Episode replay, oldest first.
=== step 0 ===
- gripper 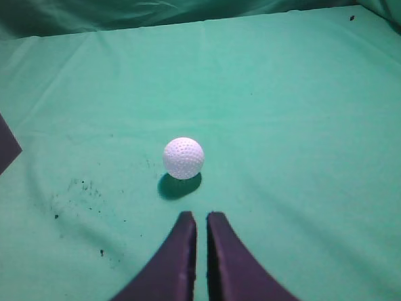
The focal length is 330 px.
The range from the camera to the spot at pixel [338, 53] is 19.0 inches.
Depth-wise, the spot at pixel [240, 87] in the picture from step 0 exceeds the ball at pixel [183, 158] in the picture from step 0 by 5.7 inches.
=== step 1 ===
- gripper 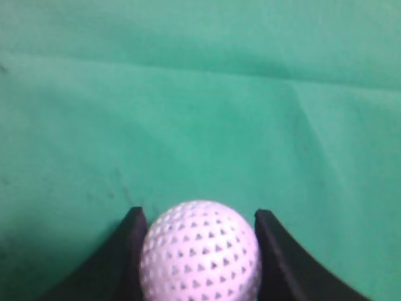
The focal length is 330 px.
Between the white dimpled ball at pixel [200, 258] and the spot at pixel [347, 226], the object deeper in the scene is the spot at pixel [347, 226].
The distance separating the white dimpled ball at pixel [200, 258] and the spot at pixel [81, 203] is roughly 3.5 inches.
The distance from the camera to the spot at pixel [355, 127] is 6.3 inches.
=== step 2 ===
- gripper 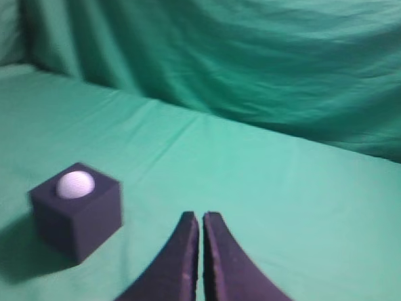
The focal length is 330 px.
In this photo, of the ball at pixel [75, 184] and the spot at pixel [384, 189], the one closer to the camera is the ball at pixel [75, 184].
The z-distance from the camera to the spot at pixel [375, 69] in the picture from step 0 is 17.1 inches.
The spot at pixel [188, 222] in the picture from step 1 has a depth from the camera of 4.0 inches.
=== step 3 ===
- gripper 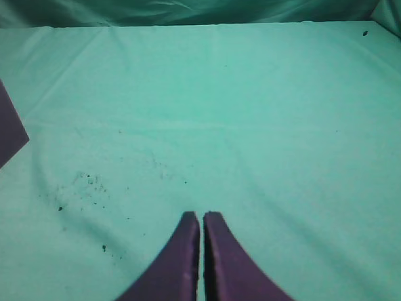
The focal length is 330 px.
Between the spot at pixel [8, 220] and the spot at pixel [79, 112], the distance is 6.9 inches.
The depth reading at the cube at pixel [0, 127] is 13.9 inches.
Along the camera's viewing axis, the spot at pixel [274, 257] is 10.1 inches out.
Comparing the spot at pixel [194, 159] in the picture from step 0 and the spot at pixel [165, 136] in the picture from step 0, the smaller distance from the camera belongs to the spot at pixel [194, 159] in the picture from step 0.
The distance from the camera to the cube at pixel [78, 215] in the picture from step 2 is 15.4 inches.
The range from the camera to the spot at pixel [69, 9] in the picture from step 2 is 34.0 inches.
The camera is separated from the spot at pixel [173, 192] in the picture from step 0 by 12.4 inches.
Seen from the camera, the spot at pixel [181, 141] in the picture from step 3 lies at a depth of 14.8 inches.
